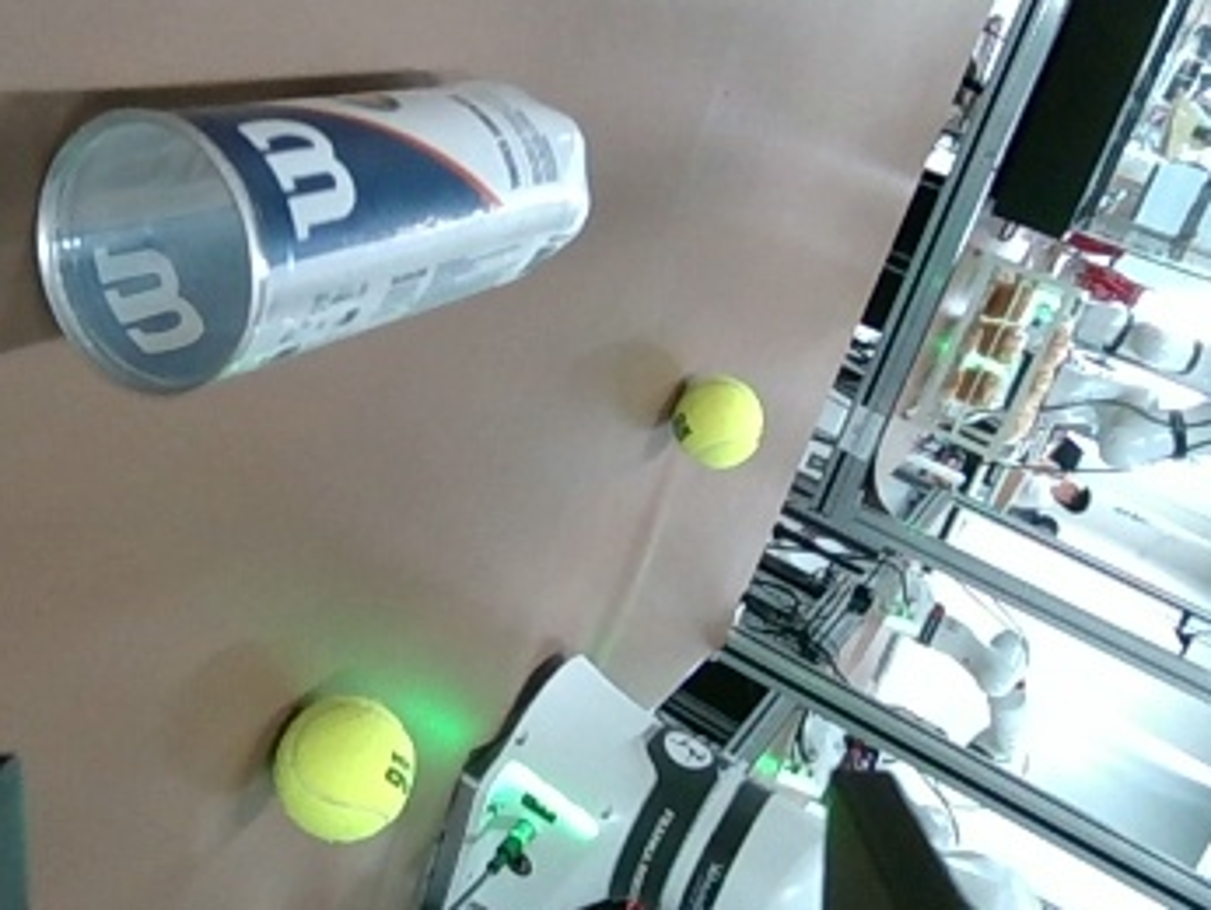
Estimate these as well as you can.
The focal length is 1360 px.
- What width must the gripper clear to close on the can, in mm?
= 72
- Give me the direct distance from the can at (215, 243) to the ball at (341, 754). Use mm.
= 344
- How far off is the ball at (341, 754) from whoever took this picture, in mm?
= 627
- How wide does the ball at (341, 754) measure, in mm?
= 65
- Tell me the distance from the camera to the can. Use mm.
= 363
